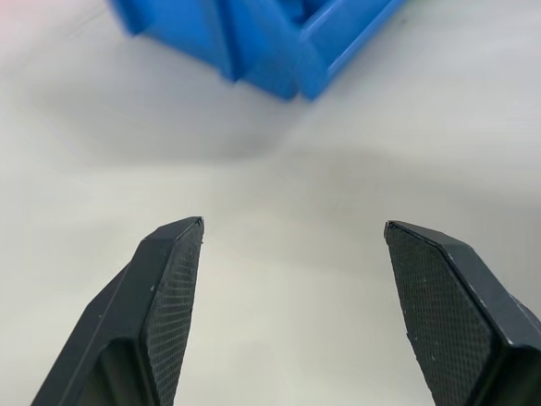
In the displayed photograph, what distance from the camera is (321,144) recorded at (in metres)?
0.19

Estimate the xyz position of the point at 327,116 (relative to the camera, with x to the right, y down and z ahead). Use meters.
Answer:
(0.031, -0.046, 0.196)

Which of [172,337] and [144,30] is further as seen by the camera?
[144,30]

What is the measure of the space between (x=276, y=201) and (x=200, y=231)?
7.9cm

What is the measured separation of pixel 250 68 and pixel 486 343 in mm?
183

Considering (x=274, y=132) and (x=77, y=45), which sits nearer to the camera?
(x=274, y=132)

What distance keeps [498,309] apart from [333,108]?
0.505ft

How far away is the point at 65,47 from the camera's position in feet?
0.92

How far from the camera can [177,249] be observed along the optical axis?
7.5 centimetres

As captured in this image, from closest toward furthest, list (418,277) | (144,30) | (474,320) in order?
1. (474,320)
2. (418,277)
3. (144,30)

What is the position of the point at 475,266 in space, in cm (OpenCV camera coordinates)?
(3.9, 1.2, 7.0)

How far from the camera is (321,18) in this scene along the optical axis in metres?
0.16

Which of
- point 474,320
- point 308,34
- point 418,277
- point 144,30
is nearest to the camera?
point 474,320

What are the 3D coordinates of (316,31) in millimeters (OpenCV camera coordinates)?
(21, -76, 163)

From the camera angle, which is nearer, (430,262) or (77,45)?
(430,262)

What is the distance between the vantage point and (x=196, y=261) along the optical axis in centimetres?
9.2

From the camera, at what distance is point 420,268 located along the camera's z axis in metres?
0.08

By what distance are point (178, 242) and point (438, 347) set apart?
0.186 feet

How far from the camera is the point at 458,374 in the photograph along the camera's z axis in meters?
0.07

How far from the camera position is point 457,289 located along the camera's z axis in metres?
0.07

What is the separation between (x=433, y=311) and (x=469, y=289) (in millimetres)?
11

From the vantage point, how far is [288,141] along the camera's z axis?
192 mm
